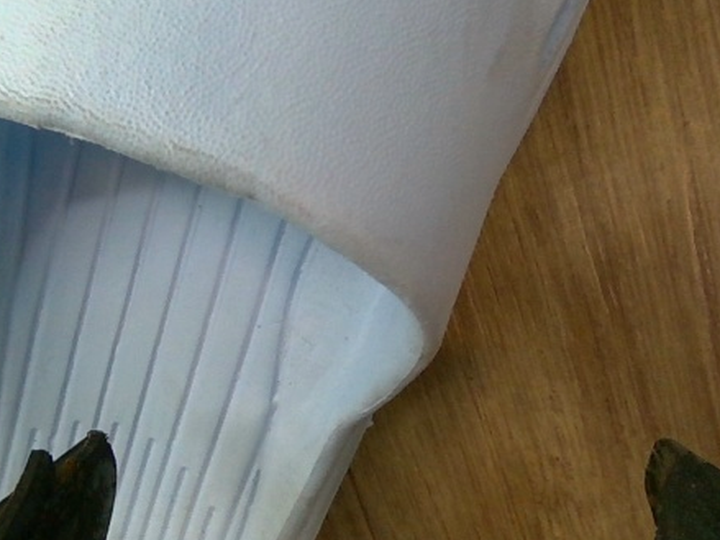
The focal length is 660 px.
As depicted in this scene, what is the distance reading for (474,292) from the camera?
0.13 metres

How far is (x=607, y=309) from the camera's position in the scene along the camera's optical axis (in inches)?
5.20

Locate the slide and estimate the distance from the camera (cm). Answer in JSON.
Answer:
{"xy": [284, 64], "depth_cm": 7.2}

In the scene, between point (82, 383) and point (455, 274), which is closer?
point (455, 274)

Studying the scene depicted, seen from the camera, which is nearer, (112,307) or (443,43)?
(443,43)

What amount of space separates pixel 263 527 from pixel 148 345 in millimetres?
44

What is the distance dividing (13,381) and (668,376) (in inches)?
5.32

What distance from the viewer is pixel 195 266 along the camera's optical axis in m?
0.13

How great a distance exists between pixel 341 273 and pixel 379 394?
0.02 m

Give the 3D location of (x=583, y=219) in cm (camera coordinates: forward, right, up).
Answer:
(12.9, 4.2, 1.0)

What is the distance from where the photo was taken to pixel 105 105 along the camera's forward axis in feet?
0.23

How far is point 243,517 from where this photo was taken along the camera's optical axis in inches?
5.18

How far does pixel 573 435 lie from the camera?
13.9 centimetres

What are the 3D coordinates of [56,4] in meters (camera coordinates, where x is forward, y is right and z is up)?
(0.072, -0.034, 0.029)

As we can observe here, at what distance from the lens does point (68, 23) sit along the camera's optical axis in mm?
72

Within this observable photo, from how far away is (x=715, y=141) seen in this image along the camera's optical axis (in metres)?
0.12
